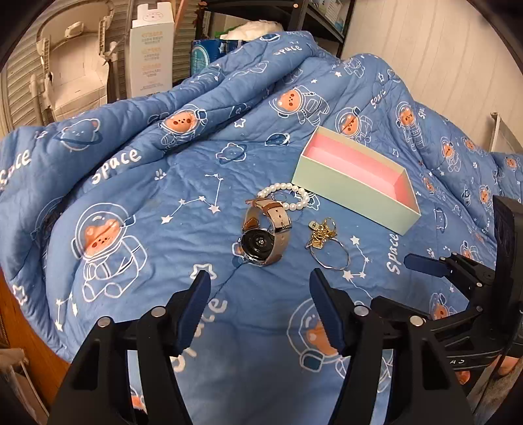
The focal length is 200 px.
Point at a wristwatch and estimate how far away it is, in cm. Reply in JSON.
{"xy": [264, 247], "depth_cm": 19.9}
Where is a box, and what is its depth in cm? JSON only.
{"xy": [355, 186], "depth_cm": 24.5}
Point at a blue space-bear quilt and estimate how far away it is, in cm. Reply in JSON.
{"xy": [120, 199], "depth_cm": 18.5}
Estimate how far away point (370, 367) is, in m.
0.042
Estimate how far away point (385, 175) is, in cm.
34.7
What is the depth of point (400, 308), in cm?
7.2
